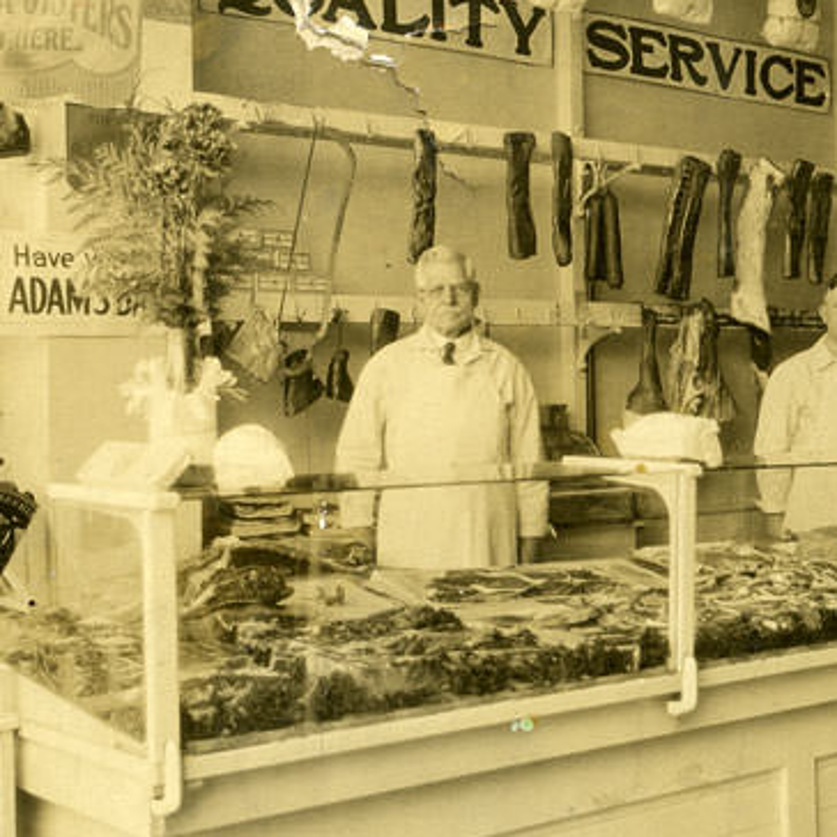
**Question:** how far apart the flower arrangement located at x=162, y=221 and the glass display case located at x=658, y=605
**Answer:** Approx. 1.45 m.

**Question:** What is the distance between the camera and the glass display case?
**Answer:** Approx. 3.59 m.

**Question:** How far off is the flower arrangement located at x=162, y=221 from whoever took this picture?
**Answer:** Approx. 3.17 m.

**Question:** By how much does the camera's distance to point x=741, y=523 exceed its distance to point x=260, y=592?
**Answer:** Approx. 0.59 m.

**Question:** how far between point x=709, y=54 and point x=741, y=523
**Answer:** Approx. 1.13 m.

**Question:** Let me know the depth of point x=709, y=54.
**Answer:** Approx. 3.59 m.

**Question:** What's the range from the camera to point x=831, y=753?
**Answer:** Approx. 3.72 m.

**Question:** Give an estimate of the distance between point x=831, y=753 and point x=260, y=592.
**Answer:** Approx. 1.52 m.

